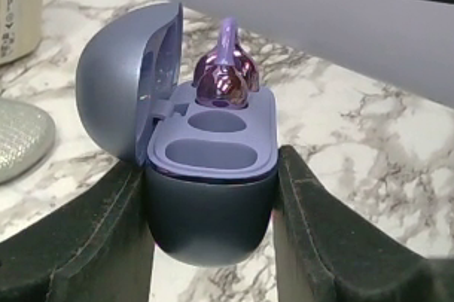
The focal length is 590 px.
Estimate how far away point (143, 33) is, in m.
0.119
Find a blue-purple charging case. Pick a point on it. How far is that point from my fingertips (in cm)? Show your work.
Where the fingertips would meet: at (214, 161), depth ≈ 14.9 cm
Blue-purple charging case: at (210, 158), depth ≈ 12.1 cm
Forward = object depth − fingertip depth = 12.1 − 14.9 = -2.8 cm
Right of the fingertips ≈ 0.0 cm
Down from the fingertips ≈ -0.4 cm
Straight-line distance = √(forward² + right² + down²) = √((-2.8)² + 0.0² + (-0.4)²) = 2.8 cm
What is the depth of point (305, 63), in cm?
65.1
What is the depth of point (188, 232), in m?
0.114
